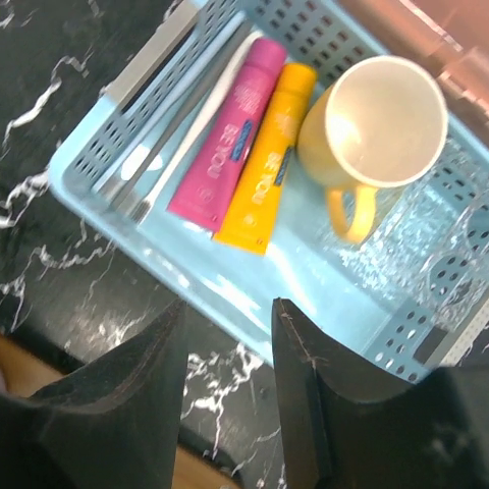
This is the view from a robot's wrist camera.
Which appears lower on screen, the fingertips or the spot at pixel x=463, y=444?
In the shot, the spot at pixel x=463, y=444 appears lower than the fingertips.

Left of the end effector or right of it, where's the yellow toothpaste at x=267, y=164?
Hmm, right.

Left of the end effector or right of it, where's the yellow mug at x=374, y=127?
Hmm, right.

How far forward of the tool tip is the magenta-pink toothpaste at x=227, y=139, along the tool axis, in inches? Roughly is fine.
About 8 inches.

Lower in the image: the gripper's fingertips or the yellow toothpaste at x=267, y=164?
In the image, the gripper's fingertips appear lower than the yellow toothpaste at x=267, y=164.

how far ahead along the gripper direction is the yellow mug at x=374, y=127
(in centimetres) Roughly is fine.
Around 19 centimetres forward.

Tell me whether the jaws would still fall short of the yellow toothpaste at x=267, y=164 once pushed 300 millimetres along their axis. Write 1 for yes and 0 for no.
0

